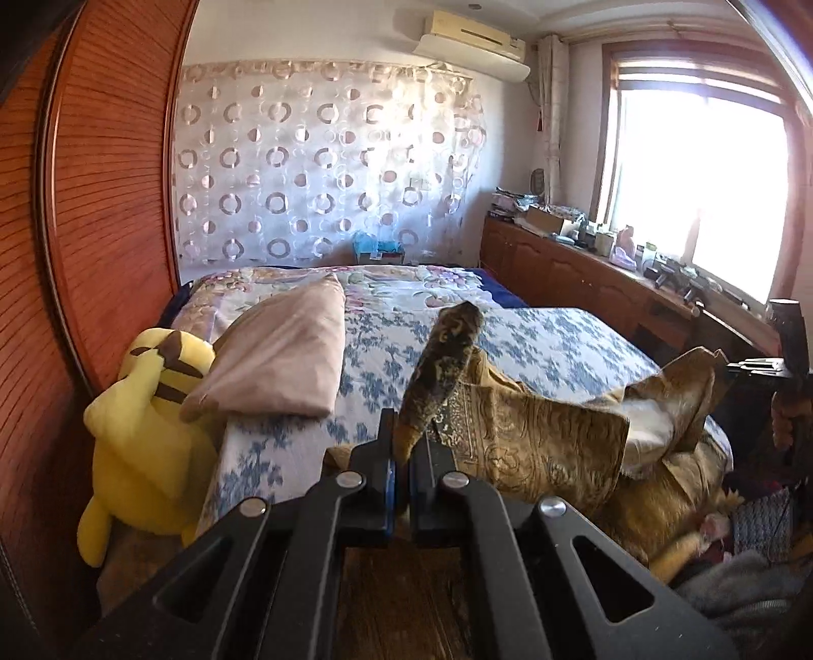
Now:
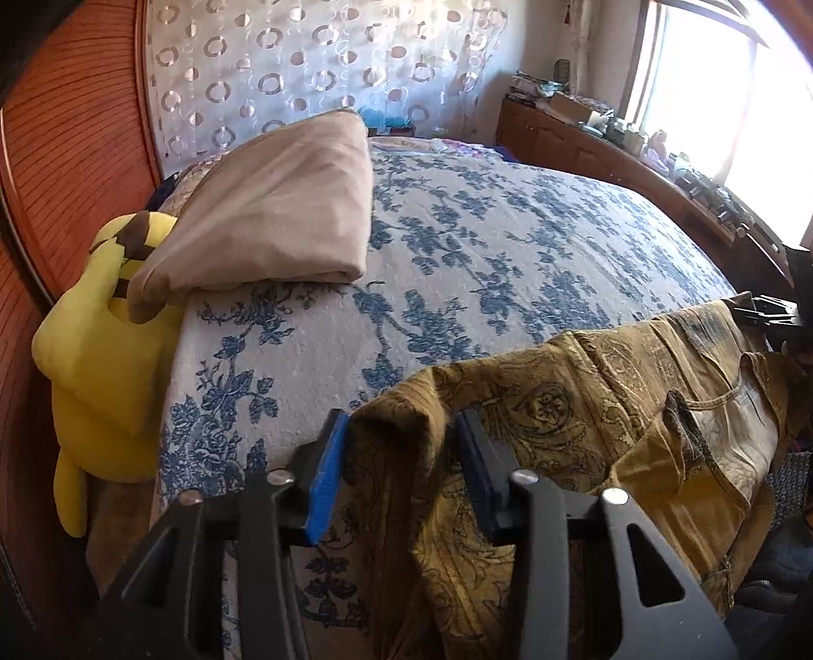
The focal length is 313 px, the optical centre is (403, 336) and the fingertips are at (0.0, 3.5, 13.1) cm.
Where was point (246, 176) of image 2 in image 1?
[262, 339]
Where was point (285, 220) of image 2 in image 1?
[287, 379]
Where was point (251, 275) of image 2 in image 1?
[269, 409]
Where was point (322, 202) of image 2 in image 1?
[309, 367]
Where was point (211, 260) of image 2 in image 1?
[245, 398]
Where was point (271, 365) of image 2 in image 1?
[279, 459]
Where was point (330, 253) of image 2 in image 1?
[313, 401]
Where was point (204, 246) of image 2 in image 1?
[240, 388]
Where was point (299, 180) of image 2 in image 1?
[295, 348]
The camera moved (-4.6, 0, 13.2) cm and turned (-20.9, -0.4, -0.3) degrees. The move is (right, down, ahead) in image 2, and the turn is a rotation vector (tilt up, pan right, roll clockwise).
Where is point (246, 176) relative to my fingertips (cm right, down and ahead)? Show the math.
Same point in image 1: (262, 339)
Lens distortion: too large to triangulate
Depth ≈ 19.6 cm
Right of the camera ≈ -12.2 cm
Down from the camera ≈ -12.4 cm
Offset = (right, down, depth) - fingertips = (-12.2, -12.4, 19.6) - (0.0, 3.5, 13.1) = (-12.2, -15.9, 6.5) cm
Between the fingers? no
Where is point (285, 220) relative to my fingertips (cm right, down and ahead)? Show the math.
Same point in image 1: (287, 379)
Lens distortion: too large to triangulate
Depth ≈ 16.4 cm
Right of the camera ≈ -6.9 cm
Down from the camera ≈ -6.8 cm
Offset = (right, down, depth) - fingertips = (-6.9, -6.8, 16.4) - (0.0, 3.5, 13.1) = (-6.9, -10.3, 3.3) cm
Between the fingers? no
